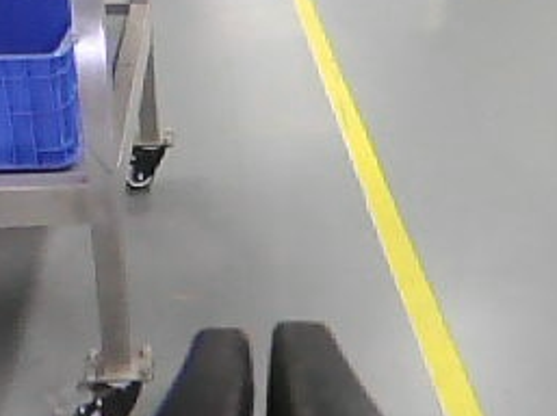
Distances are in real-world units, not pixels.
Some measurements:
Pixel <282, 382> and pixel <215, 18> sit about 2.9 m from each other.
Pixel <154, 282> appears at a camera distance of 1.8 m.
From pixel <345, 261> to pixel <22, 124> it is 0.7 m.
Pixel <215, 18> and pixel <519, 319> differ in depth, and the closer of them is pixel <519, 319>.
